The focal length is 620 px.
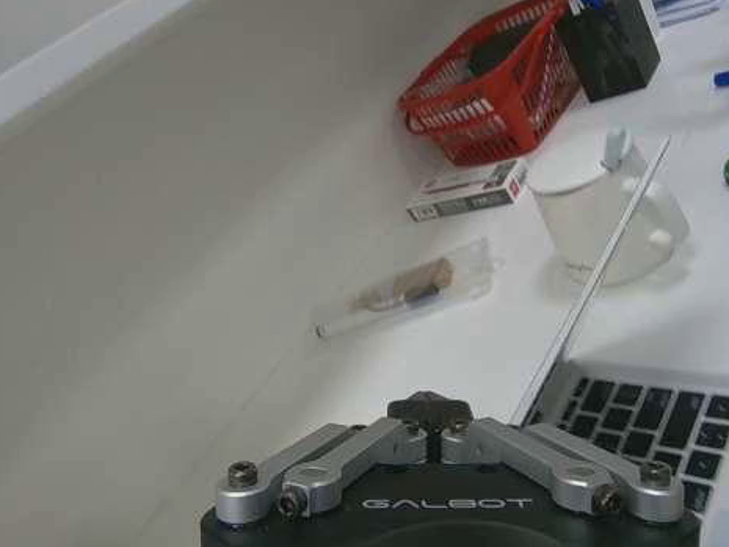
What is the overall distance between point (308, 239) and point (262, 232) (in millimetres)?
55

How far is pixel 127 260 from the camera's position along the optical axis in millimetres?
541

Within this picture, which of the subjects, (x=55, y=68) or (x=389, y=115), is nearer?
(x=55, y=68)

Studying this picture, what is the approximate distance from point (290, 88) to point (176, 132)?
0.461 ft

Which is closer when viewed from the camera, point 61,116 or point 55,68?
point 55,68

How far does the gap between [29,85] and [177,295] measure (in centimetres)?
30.3

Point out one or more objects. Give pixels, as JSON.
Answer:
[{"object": "keyboard", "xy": [645, 425]}]

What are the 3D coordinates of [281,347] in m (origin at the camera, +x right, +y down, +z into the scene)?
(-0.085, 0.075, 0.631)

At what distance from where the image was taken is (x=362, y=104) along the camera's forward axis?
72.4cm

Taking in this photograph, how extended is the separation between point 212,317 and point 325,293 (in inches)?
5.08

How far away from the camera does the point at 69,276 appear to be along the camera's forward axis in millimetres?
514

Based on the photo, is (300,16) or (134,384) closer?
(134,384)

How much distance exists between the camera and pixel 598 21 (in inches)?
26.30

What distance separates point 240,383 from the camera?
604 mm

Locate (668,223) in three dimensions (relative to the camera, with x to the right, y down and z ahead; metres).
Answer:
(0.221, -0.037, 0.439)

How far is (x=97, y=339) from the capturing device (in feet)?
1.72

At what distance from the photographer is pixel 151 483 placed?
1.787 feet

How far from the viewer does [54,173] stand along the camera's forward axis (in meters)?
0.51
